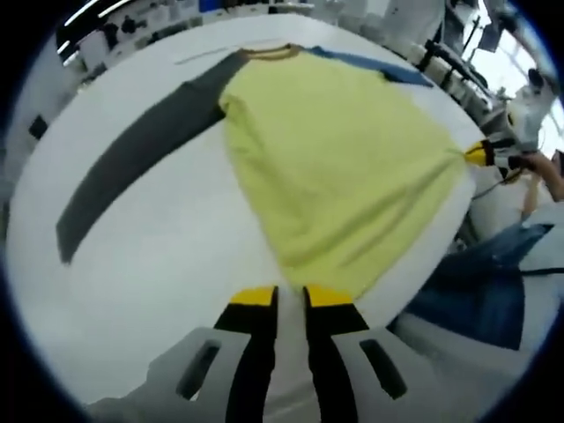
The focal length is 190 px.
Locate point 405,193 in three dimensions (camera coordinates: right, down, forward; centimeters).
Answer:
(12.3, -1.4, 17.0)

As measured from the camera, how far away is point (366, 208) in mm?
157

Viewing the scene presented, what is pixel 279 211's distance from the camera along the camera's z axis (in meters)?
0.15

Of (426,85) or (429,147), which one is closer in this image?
(429,147)

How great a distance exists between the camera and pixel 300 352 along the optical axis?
0.11 meters

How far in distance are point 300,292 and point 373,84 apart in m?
0.36

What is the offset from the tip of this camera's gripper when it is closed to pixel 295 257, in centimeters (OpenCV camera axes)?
(0.8, -1.1, 1.6)

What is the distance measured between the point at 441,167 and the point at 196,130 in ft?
1.07

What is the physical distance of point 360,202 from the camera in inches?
6.31

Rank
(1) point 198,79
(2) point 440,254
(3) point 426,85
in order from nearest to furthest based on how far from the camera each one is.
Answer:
(2) point 440,254 → (1) point 198,79 → (3) point 426,85

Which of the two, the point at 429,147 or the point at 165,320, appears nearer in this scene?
the point at 165,320

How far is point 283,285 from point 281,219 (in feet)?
0.17

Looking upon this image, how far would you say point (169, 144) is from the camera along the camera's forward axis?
0.18 meters

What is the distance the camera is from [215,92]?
8.65 inches

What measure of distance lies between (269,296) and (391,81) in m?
0.47

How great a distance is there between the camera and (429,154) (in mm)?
208

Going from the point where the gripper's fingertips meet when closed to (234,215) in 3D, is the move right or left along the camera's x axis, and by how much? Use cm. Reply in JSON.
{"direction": "left", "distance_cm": 4.2}

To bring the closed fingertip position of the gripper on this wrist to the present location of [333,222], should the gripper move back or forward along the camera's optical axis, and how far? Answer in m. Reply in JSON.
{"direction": "forward", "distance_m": 0.026}

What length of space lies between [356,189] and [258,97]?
0.16 meters

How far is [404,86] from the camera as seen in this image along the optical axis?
312 millimetres

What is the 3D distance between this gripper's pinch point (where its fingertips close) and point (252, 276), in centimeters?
2.7

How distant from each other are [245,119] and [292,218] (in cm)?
12.3

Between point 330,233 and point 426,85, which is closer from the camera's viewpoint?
point 330,233

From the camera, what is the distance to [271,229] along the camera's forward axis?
0.15m

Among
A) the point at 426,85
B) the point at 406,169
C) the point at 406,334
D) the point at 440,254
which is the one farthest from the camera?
the point at 426,85

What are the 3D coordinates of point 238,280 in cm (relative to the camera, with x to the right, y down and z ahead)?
(-3.8, 5.6, 13.1)

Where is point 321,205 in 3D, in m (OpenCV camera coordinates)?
(0.027, -0.001, 0.158)
